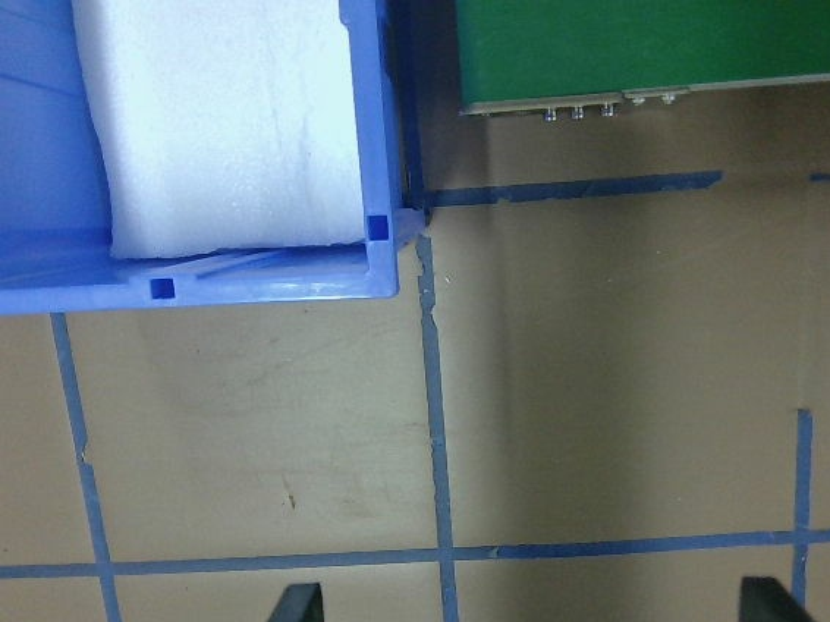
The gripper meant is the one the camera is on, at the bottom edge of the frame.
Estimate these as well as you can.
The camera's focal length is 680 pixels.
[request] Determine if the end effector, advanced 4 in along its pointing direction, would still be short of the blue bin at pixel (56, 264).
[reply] yep
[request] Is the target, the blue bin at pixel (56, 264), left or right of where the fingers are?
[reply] left
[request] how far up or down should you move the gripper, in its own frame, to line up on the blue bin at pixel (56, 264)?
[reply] up by 3.2 in
